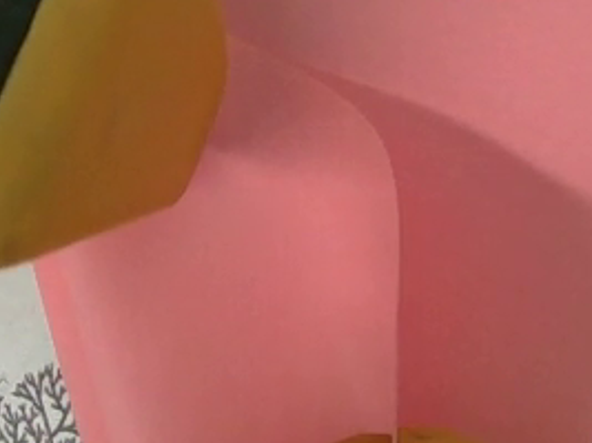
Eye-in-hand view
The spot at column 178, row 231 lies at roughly 0.104m from the camera.
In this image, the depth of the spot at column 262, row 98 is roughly 0.102m.
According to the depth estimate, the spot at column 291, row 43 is 0.102m from the camera.
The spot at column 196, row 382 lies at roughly 0.103m from the camera.
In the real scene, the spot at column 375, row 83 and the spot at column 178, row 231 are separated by 0.029m, point to point.
